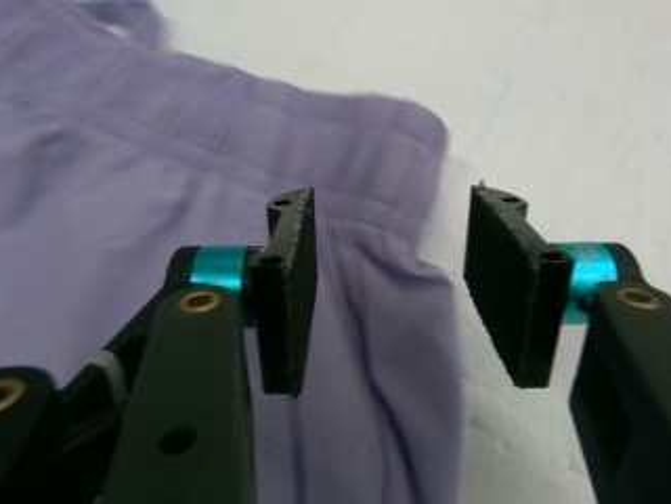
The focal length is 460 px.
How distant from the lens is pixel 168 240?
0.134 m

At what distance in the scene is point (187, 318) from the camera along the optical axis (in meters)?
0.070

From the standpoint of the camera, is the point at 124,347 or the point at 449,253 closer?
the point at 124,347

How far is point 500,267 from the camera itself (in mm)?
91

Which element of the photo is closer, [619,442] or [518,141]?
[619,442]

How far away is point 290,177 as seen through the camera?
0.140m

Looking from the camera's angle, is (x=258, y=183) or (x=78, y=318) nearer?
(x=78, y=318)

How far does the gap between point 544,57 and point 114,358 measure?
17.1 centimetres

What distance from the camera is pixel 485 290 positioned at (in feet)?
0.327

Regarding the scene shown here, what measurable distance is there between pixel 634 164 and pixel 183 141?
14.7cm

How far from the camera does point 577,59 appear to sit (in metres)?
0.163

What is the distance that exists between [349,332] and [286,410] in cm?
2.3

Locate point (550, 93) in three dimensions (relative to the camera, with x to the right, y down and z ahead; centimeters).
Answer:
(7.6, -5.6, 15.7)

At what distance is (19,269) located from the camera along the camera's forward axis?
0.438 feet

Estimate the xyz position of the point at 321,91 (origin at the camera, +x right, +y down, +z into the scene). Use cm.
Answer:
(-0.5, -6.0, 17.0)

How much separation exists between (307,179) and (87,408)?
3.51 inches

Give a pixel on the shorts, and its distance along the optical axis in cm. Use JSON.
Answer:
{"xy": [70, 190], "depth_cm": 14.8}

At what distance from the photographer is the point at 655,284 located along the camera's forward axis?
0.123 meters
